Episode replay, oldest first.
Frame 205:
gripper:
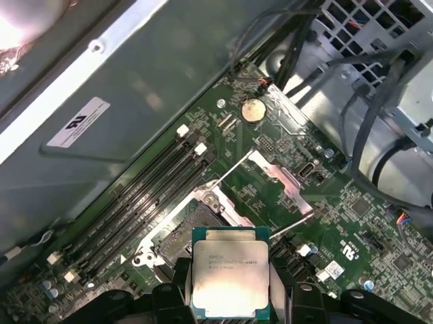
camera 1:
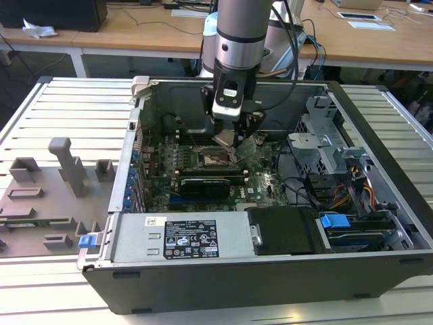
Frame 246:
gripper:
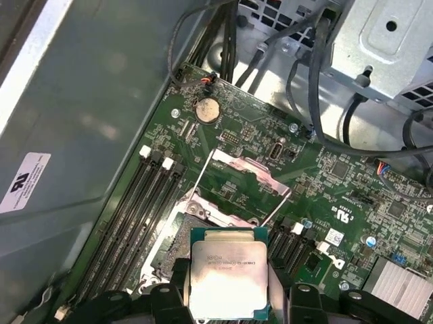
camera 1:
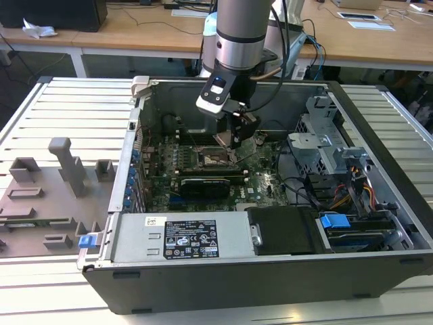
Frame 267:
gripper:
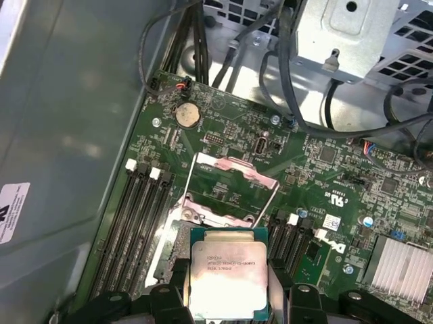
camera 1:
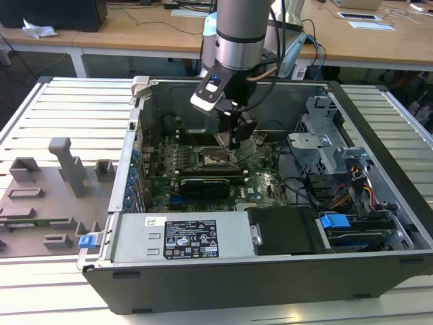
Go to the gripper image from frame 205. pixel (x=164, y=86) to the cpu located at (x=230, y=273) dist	11.6 cm
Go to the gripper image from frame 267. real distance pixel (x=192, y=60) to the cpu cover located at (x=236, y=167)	10.6 cm
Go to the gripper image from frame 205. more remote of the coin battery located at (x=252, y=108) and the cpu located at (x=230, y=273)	The coin battery
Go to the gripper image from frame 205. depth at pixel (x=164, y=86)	16.1 cm
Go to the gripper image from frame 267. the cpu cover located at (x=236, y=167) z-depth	22.5 cm
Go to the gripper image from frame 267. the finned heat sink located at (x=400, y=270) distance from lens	21.5 cm
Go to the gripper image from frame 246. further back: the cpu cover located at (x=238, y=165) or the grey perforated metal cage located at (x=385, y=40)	The cpu cover
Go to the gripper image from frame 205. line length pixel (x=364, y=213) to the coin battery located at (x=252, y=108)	13.0 cm
